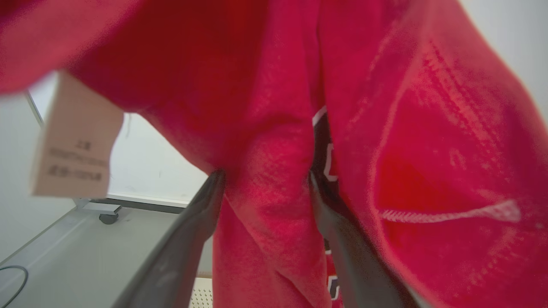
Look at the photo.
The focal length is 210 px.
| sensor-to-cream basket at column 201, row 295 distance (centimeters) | 47.6 |
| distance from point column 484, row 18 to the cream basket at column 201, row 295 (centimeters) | 81.5 |
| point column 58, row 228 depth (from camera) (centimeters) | 72.4 |
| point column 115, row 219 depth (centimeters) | 80.3 |
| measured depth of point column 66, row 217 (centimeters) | 74.2 |
